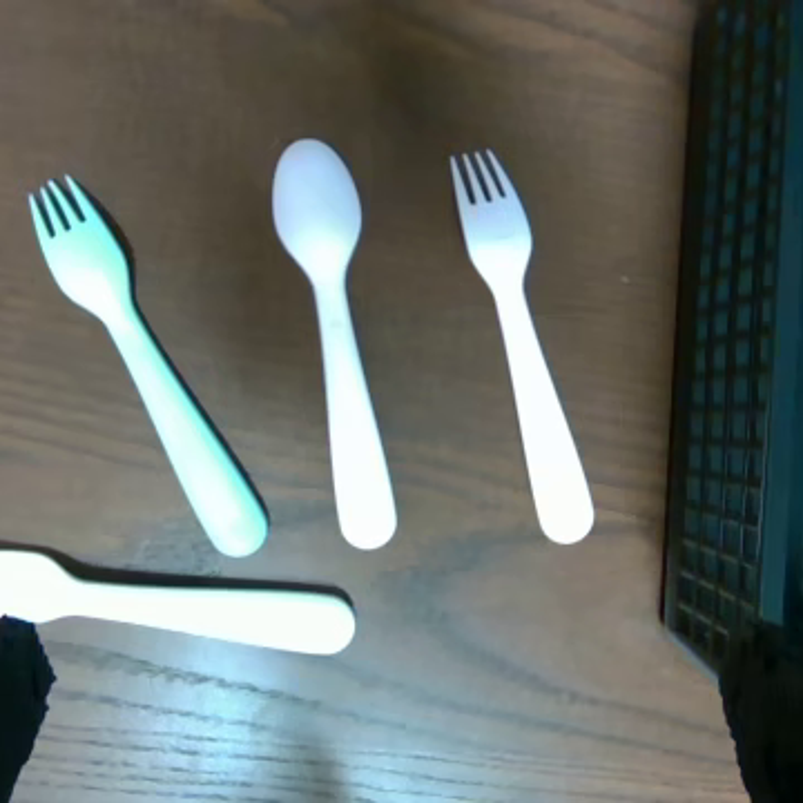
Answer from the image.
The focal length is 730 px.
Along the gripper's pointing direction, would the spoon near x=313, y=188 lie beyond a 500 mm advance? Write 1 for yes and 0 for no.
0

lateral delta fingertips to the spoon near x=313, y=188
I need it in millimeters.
24 mm left

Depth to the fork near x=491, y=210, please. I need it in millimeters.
284 mm

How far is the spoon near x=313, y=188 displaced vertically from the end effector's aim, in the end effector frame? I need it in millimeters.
24 mm up

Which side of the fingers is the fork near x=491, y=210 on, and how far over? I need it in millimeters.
46 mm right

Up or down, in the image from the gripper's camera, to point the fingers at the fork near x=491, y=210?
Up

